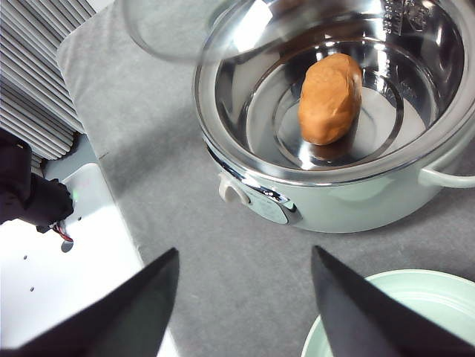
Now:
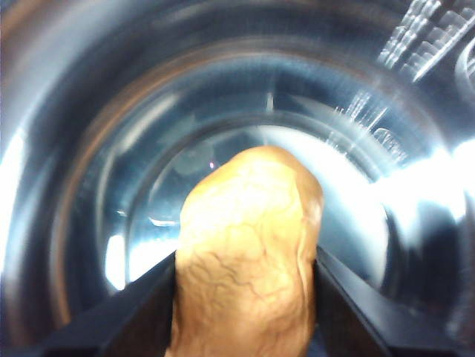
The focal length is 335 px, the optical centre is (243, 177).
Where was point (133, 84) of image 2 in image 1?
[284, 54]
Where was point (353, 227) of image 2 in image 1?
[381, 105]
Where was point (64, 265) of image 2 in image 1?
[251, 124]
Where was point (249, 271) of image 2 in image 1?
[331, 77]
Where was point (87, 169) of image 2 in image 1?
[262, 89]
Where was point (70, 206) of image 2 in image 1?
[255, 102]
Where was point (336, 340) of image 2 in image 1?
on the gripper
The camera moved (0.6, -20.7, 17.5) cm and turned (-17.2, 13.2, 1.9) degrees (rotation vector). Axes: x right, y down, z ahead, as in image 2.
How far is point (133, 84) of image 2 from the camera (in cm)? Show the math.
Same point in image 1: (284, 54)
Lens distortion: small
Without the rotation = (284, 54) rotated by (17.2, -13.2, -1.9) degrees = (199, -79)
Shift in y = -79 - 84 = -163 px
Pixels from centre = -79 - 177 = -256 px
Depth = (focal length * move down - pixels from centre * move ahead) / shift = (335 * (-20.7) - (-256) * 17.5) / (-163) = (-6934.5 - (-4480)) / (-163) = -2454.5 / (-163) = 15.1 cm
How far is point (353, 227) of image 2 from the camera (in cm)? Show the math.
Same point in image 1: (381, 105)
Lens distortion: small
Without the rotation = (381, 105) rotated by (17.2, -13.2, -1.9) degrees = (303, -6)
Shift in y = -6 - 227 = -233 px
Pixels from centre = -6 - 177 = -183 px
Depth = (focal length * move down - pixels from centre * move ahead) / shift = (335 * (-20.7) - (-183) * 17.5) / (-233) = (-6934.5 - (-3202.5)) / (-233) = -3732 / (-233) = 16.0 cm
